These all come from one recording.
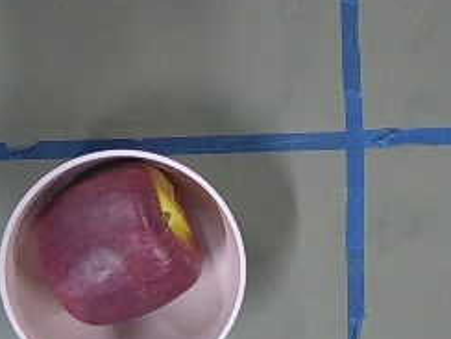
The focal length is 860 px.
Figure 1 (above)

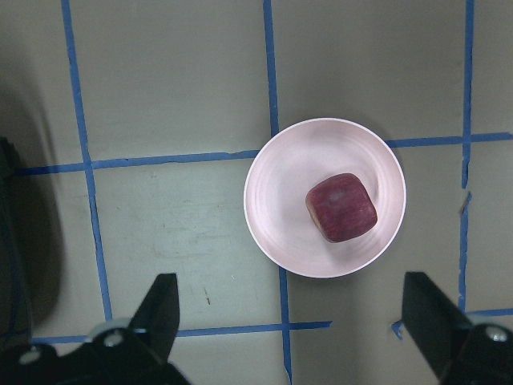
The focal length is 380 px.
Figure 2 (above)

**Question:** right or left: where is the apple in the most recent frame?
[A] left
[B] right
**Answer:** B

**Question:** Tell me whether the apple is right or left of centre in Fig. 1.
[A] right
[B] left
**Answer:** B

